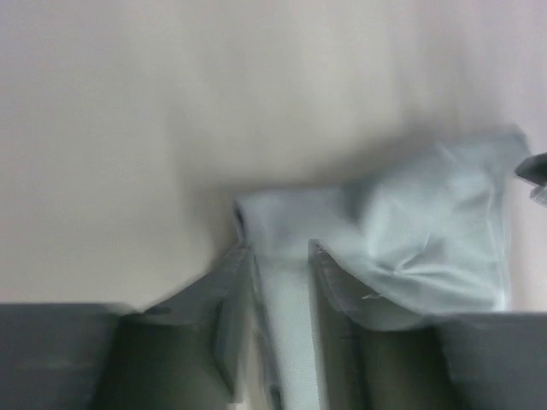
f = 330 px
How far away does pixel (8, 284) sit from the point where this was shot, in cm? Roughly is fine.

15 centimetres.

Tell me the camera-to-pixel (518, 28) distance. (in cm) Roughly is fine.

34 centimetres.

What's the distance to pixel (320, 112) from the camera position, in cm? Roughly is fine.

23 centimetres.

